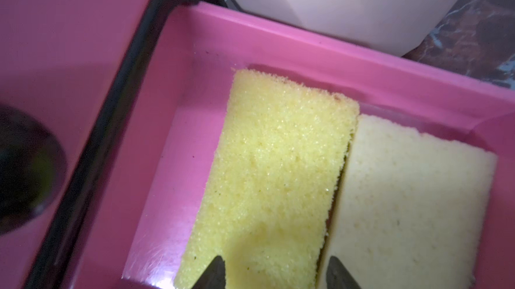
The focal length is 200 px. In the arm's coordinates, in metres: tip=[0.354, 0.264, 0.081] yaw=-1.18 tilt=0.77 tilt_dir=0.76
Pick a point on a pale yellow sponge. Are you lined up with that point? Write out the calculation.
Pale yellow sponge: pixel (288, 124)
Going straight down, the gripper lands at: (276, 264)
Gap right in the picture: about 0.009 m
Gap up in the picture: about 0.066 m
Picture right, in the arm's axes = (cos(yaw), sin(yaw)) = (cos(-1.18), sin(-1.18)) = (0.381, -0.925)
Picture up, in the arm's axes = (-sin(yaw), cos(yaw)) = (0.925, 0.381)
Move = gap right * picture right + gap up * picture up = 0.009 * (0.381, -0.925) + 0.066 * (0.925, 0.381) = (0.064, 0.017) m
Goal = tip + move = (0.354, 0.264) + (0.064, 0.017) = (0.418, 0.281) m
Length of the move = sqrt(0.064^2 + 0.017^2) = 0.066 m
Lined up (within 0.02 m)? 0.066 >= 0.02, so no
